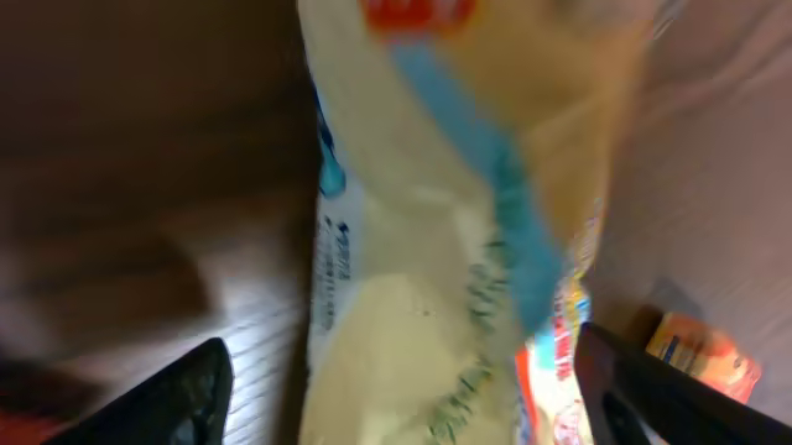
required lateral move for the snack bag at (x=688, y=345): right
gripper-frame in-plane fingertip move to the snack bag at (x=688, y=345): right 132 millimeters and down 54 millimeters
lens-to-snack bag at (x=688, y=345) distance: 178 millimeters
